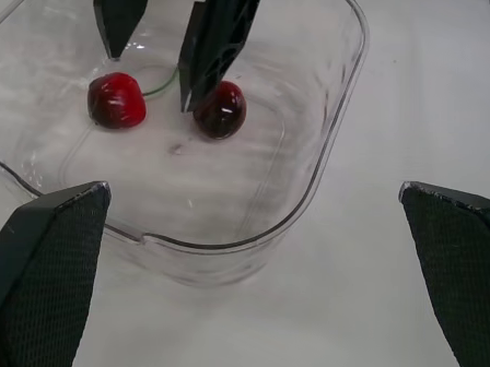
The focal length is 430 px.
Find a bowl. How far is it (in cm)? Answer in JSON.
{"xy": [201, 210], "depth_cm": 23.2}
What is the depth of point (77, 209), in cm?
8.3
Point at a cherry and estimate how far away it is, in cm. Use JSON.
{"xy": [114, 97], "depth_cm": 23.4}
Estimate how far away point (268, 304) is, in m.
0.207
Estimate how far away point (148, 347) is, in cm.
19.3
